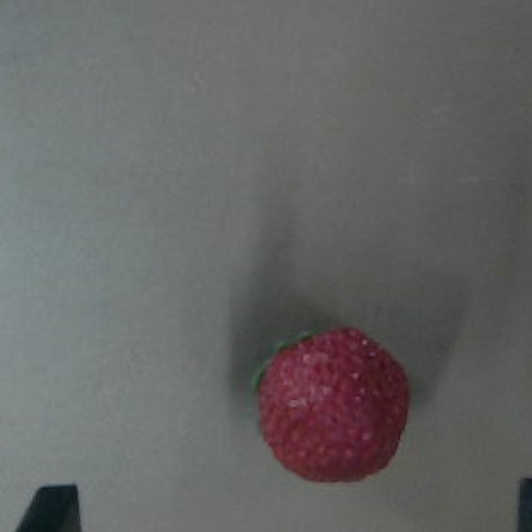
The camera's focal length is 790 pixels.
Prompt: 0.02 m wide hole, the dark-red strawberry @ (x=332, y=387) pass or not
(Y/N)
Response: N

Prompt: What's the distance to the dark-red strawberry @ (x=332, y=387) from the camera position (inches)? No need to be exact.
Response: Roughly 6 in from the viewpoint.

